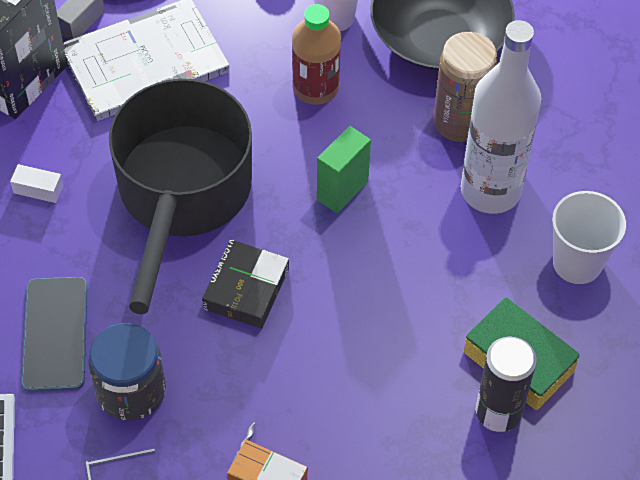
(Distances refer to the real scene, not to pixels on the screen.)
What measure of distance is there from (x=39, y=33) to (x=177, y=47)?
19.0 cm

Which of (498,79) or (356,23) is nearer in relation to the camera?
(498,79)

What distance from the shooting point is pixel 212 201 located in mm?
1862

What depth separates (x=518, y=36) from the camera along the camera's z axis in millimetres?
1696

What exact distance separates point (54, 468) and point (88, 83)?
20.71 inches

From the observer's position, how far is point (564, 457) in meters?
1.762

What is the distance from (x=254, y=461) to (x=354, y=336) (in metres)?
0.230

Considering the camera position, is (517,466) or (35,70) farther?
(35,70)

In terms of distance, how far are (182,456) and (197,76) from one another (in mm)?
524

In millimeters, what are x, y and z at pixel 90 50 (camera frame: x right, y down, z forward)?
(-297, -245, 2045)

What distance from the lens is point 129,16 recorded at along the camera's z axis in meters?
2.095

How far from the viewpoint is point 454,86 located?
1896 mm

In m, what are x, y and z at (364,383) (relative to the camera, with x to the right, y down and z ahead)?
(0.051, 0.164, 1.808)

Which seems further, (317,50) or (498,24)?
(498,24)

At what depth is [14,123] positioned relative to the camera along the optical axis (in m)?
2.000

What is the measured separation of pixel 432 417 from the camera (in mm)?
1786

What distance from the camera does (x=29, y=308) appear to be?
1.847 meters
